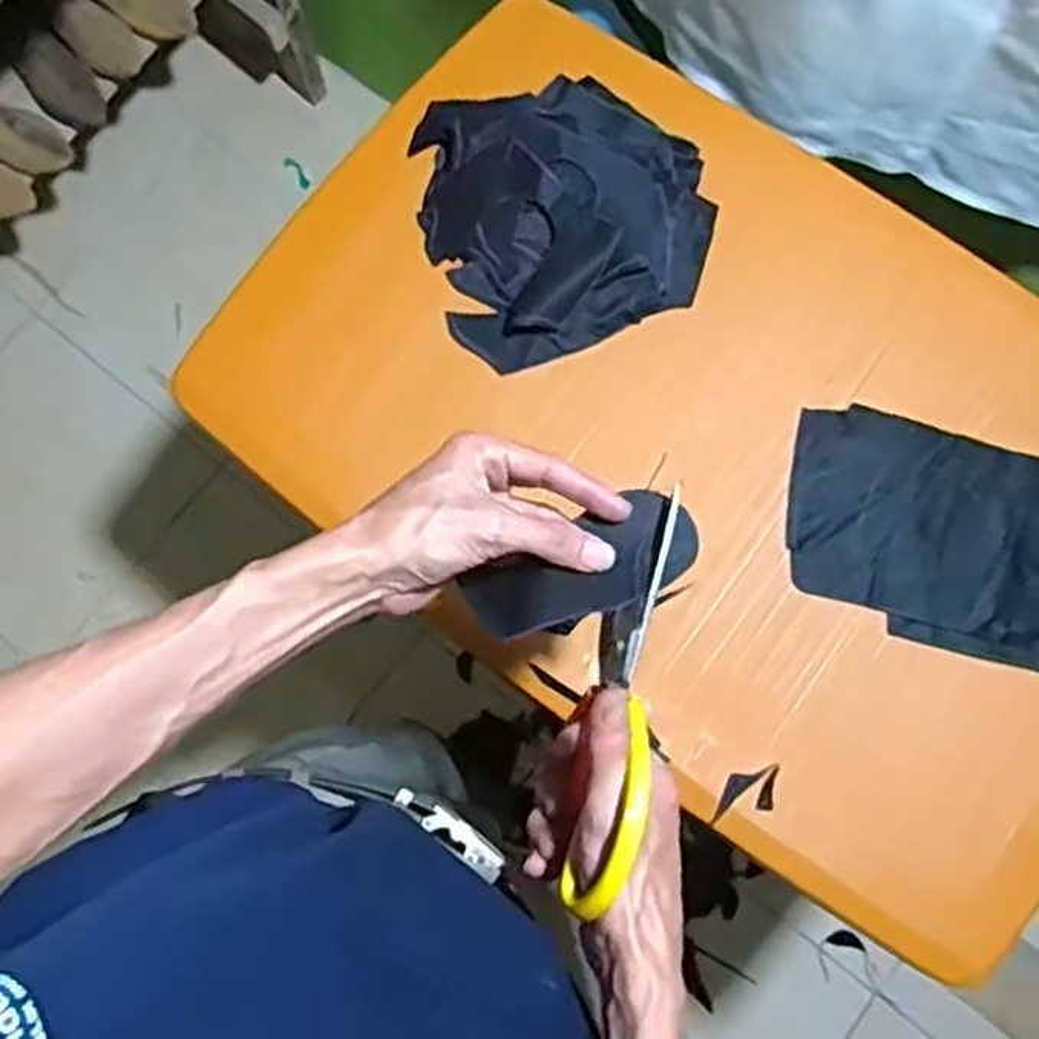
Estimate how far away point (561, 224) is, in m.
0.749
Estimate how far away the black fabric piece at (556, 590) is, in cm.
51.1
